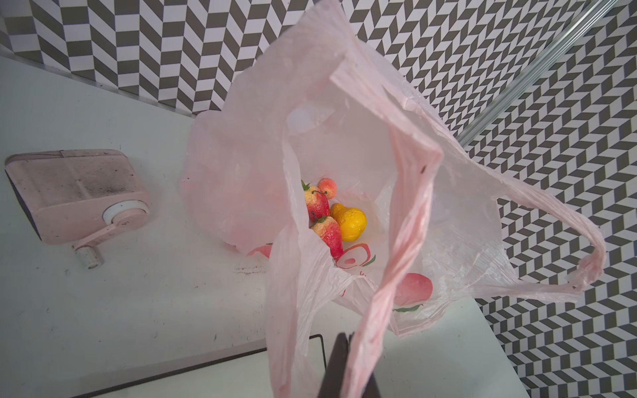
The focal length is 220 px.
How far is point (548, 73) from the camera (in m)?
0.582
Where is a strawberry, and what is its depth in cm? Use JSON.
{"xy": [326, 227], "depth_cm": 37.0}
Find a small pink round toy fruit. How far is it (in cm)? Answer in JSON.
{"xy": [326, 184], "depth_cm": 38.7}
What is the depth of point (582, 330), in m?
0.507
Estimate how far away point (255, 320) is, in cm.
27.5
